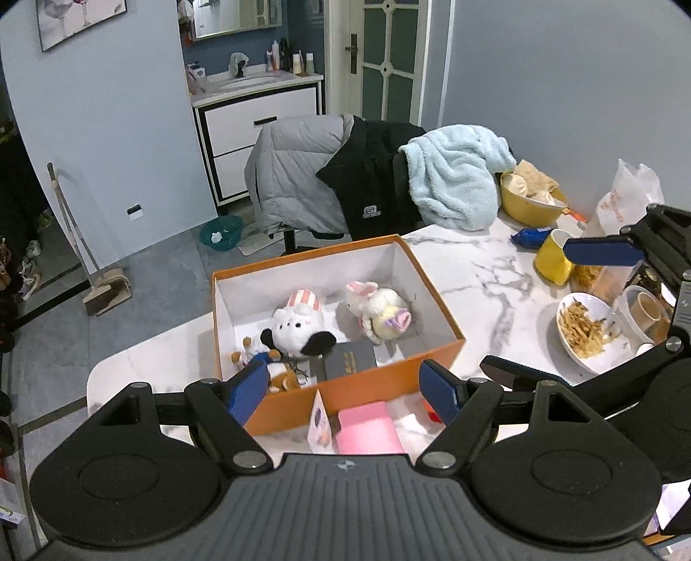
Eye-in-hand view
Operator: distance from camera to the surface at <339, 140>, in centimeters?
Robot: 74.9 cm from the camera.
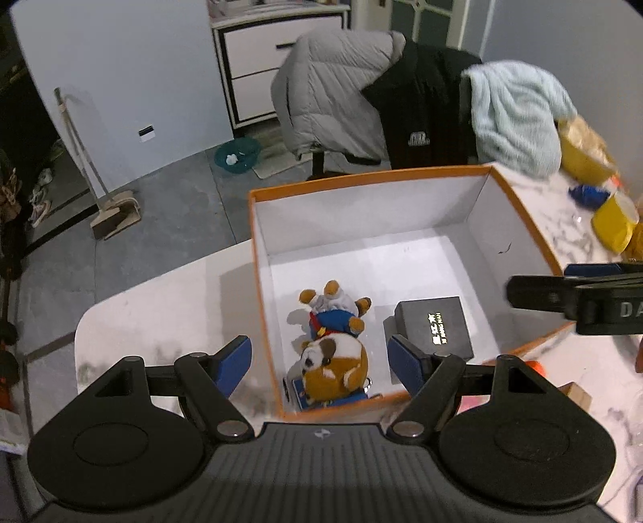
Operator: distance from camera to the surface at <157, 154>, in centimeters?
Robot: 131.2 cm from the camera.
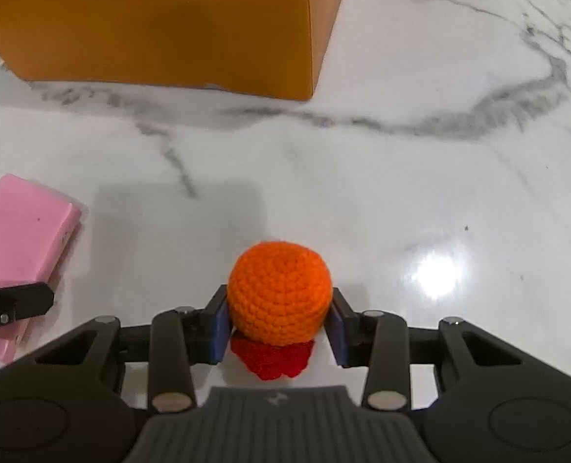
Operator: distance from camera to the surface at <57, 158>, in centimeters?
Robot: 22.2 cm from the camera.
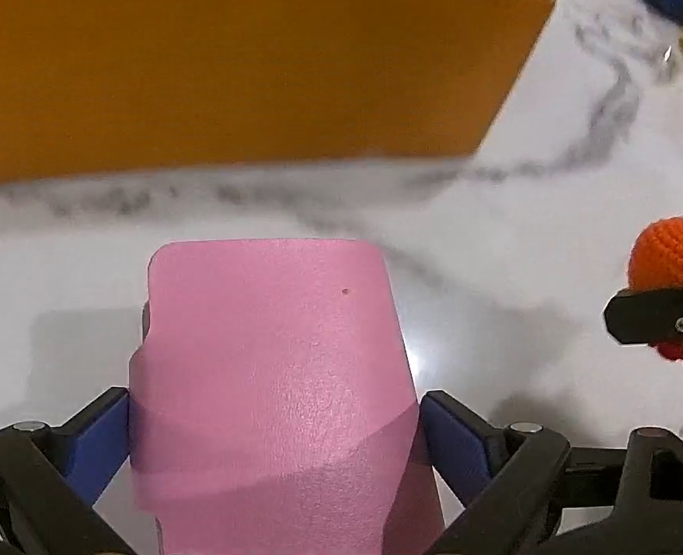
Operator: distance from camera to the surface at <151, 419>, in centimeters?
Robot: 12.4 cm from the camera.
